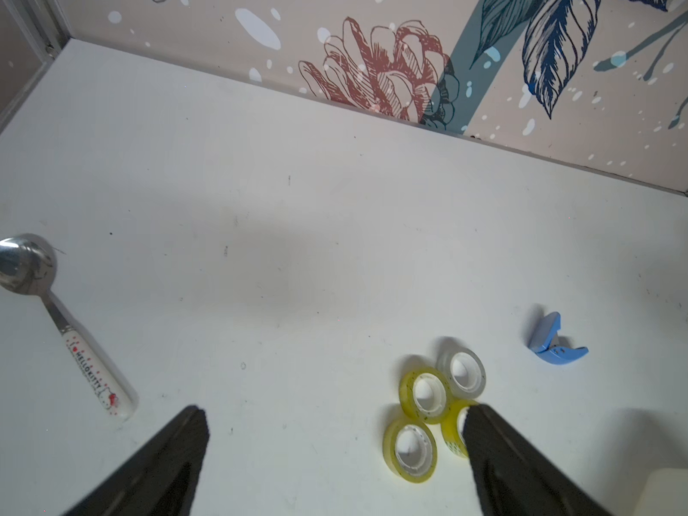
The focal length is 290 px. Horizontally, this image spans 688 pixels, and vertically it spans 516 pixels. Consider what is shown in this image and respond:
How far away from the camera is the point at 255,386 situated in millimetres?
259

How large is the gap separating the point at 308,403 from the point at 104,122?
37.3cm

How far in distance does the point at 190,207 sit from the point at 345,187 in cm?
18.6

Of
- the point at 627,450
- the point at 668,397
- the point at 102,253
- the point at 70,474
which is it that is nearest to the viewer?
the point at 70,474

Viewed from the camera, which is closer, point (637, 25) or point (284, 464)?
point (284, 464)

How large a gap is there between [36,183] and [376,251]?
0.359m

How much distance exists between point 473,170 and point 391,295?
0.261 metres

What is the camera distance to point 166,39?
0.399 metres

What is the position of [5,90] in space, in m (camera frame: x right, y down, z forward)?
(-0.410, -0.190, 0.339)

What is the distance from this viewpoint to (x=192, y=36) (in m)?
0.398

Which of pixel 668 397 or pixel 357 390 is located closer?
pixel 357 390

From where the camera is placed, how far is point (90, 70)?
353mm

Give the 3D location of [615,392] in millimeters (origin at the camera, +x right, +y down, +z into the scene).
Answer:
(329, 152, 358)

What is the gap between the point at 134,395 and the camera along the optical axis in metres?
0.233

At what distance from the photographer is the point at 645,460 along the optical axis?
0.330 metres

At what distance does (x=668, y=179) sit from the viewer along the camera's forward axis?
0.623m

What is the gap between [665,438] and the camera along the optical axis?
13.70 inches

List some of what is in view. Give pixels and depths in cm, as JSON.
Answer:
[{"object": "spoon", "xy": [64, 326], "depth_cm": 23.8}, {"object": "blue clip", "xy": [556, 345], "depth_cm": 34.5}]
